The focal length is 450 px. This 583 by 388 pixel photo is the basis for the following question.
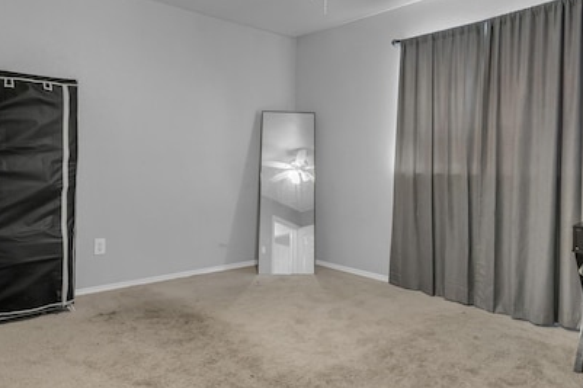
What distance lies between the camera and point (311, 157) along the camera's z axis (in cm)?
453

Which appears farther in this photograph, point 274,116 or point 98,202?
point 274,116

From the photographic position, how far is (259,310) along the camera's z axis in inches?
127

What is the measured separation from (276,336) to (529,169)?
1953mm

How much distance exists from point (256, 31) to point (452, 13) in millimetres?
1974

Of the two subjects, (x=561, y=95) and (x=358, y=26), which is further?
(x=358, y=26)

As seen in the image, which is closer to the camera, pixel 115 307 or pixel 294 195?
pixel 115 307

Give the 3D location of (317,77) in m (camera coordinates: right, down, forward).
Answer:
(0.28, -1.19, 4.58)

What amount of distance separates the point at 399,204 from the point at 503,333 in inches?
54.2

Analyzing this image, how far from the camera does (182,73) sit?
13.3 feet

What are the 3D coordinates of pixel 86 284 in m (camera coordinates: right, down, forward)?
(-1.55, 0.69, 3.68)

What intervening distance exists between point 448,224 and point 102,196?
106 inches

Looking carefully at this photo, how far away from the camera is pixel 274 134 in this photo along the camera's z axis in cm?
447

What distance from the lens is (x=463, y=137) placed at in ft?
10.8

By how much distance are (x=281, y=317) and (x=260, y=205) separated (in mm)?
1550

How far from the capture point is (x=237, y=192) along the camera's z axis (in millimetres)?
4485

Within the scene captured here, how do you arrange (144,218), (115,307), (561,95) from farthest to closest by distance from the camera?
1. (144,218)
2. (115,307)
3. (561,95)

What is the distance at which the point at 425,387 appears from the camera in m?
2.06

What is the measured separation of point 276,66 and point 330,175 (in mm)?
1279

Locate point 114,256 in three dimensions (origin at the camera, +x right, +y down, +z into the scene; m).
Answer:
(-1.40, 0.49, 3.79)

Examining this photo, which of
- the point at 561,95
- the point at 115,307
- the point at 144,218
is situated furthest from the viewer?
the point at 144,218

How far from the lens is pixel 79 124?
3.57 metres

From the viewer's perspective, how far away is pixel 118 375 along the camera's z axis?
228 centimetres
